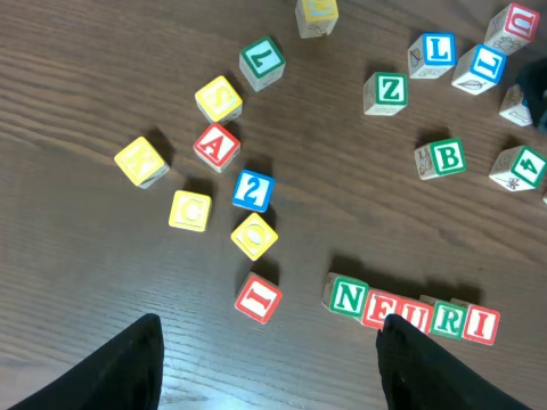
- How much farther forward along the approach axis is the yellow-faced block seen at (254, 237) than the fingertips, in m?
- The yellow-faced block seen at (254, 237) is 0.194 meters ahead.
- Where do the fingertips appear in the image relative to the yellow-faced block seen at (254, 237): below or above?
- The fingertips appear below the yellow-faced block seen at (254, 237) in the image.
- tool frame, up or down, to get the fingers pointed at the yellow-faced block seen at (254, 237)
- In the end effector's frame, pointing straight at the yellow-faced block seen at (254, 237) requires the gripper to move down.
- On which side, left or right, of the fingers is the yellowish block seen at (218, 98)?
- My answer: left.
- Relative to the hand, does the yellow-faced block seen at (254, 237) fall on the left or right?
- Left, no doubt.
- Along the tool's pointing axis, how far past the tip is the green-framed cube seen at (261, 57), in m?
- About 0.270 meters, forward only.
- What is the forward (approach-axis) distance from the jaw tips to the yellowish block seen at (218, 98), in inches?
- 9.8 inches along the approach axis.
